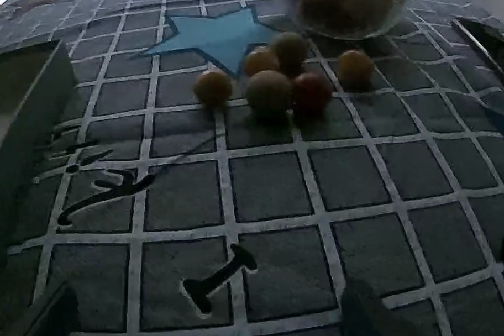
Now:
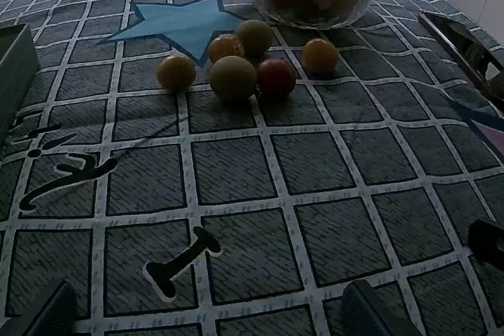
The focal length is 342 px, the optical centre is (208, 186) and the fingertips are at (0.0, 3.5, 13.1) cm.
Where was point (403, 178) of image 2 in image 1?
[439, 193]
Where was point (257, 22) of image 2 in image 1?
[291, 34]
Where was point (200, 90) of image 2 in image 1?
[237, 105]
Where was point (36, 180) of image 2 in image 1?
[74, 196]
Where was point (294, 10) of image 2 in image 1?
[328, 20]
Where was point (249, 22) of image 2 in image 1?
[284, 35]
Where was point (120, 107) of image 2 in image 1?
[157, 123]
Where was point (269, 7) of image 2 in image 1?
[303, 18]
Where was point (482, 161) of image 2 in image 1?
out of view
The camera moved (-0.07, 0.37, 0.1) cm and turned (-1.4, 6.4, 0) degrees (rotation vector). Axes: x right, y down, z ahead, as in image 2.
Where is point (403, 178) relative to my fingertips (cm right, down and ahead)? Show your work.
Same point in image 1: (439, 193)
Lens distortion: too large to triangulate
Depth ≈ 15.3 cm
Right of the camera ≈ 9.9 cm
Down from the camera ≈ -0.4 cm
From the fingertips = (right, down, depth) - fingertips = (9.9, -0.4, 15.3) - (0.0, 3.5, 13.1) = (9.9, -3.9, 2.2) cm
Between the fingers? no
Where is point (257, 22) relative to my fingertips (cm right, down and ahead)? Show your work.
Same point in image 1: (291, 34)
Lens distortion: too large to triangulate
Depth ≈ 20.6 cm
Right of the camera ≈ 3.2 cm
Down from the camera ≈ -10.9 cm
From the fingertips = (right, down, depth) - fingertips = (3.2, -10.9, 20.6) - (0.0, 3.5, 13.1) = (3.2, -14.4, 7.5) cm
Between the fingers? no
